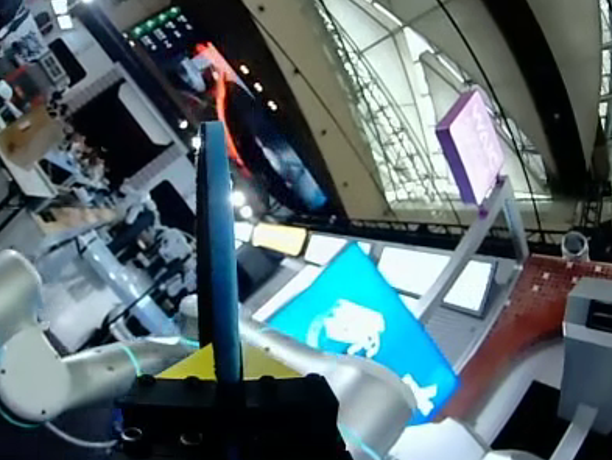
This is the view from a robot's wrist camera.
What's the depth to point [125, 326]? (in cm) Tell me briefly.
Close to 264cm.

What's the camera depth reading for point [95, 53]? (in cm) Tell me briefly.
479cm from the camera.

Which one's nearer, point [72, 170] or point [86, 153]? Tell me briefly.
Point [72, 170] is closest.

please estimate depth for point [337, 2]
(in cm) Tell me briefly.
Point [337, 2] sits about 499cm away.

Judging by depth only, is point [335, 307] nearer to the viewer than point [407, 109]? (Y/N)
Y

Kindly provide the distance between point [95, 53] and point [337, 2]. (in cm) Tell me briefly.
Roughly 477cm in a straight line.

how far away is point [125, 326] from point [407, 109]
(in cm) Tell me briefly.
Approximately 555cm.

